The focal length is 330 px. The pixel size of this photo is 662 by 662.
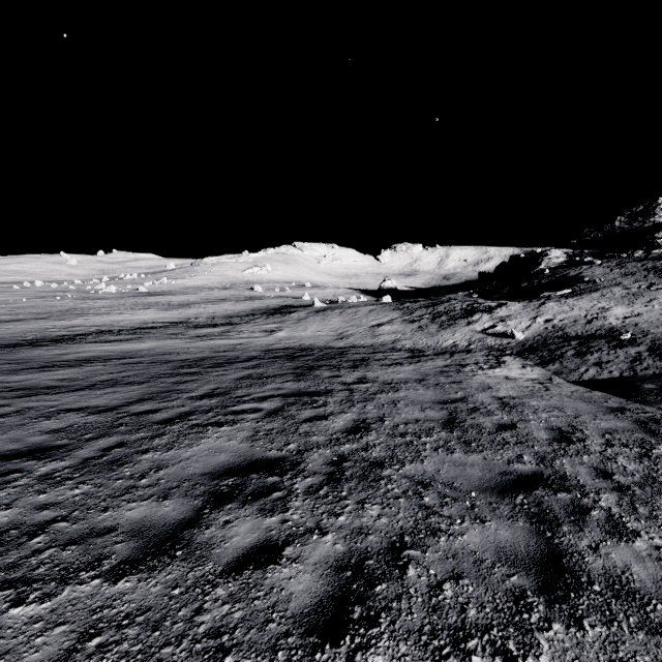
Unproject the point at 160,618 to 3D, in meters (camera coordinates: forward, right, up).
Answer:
(2.80, -1.44, -2.43)

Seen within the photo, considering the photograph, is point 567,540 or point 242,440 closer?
point 567,540

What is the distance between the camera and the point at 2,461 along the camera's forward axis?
5516 millimetres

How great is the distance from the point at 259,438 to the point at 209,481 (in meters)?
1.60

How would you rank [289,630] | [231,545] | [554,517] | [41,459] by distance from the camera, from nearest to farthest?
1. [289,630]
2. [231,545]
3. [554,517]
4. [41,459]

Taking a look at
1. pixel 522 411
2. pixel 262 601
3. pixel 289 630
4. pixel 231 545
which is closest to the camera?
pixel 289 630

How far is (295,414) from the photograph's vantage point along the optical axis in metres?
7.82

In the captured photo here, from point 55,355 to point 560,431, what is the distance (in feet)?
68.3

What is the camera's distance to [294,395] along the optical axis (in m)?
9.30

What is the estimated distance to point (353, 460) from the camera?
18.4 feet

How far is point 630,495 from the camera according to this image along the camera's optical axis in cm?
455

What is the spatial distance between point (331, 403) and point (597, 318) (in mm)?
20079

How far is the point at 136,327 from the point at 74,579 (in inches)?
1122

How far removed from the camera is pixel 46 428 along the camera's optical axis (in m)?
6.96

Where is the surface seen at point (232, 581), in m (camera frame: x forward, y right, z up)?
(3.16, -0.94, -2.40)

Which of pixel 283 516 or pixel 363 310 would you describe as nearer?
pixel 283 516

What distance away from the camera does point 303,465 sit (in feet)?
17.8

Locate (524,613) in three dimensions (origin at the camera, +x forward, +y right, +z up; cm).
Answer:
(283, 166, -242)

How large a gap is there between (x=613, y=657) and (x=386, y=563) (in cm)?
180

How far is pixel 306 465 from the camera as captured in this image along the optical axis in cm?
542

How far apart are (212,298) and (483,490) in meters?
56.4

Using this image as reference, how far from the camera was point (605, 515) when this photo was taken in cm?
414

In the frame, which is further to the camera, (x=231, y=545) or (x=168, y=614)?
(x=231, y=545)
